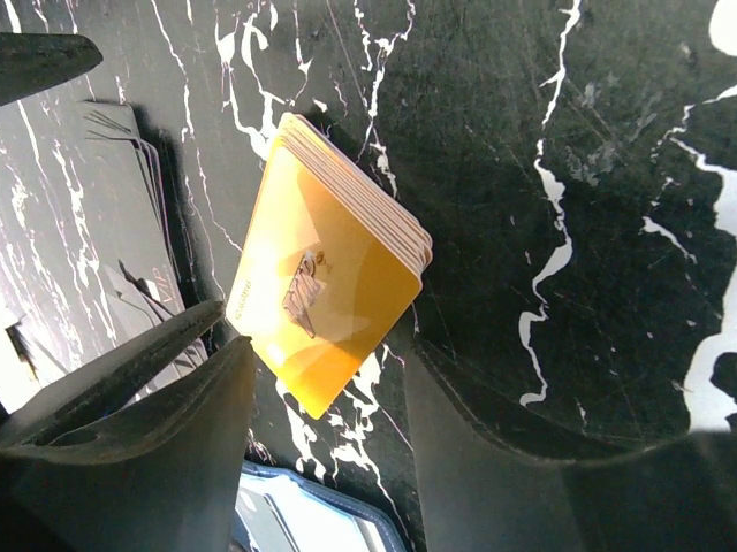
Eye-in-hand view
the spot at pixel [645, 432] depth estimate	11.6 cm
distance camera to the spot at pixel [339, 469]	21.6 cm
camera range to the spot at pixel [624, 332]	11.0 cm
